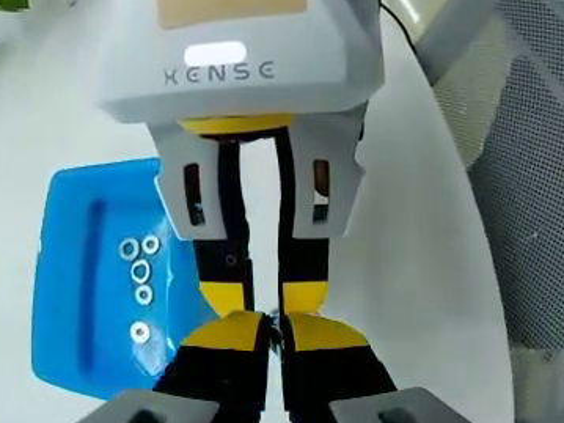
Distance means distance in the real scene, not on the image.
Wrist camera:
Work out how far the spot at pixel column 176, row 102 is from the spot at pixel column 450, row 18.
312 mm.
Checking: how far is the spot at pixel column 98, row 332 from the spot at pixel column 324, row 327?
213 mm.
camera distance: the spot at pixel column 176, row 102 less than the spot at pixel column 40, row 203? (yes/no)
Yes.
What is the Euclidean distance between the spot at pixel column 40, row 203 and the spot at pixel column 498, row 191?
488 mm.
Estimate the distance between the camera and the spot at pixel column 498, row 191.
308 mm.
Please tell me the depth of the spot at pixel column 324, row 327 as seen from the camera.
103 mm.
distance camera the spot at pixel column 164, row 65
48 mm.
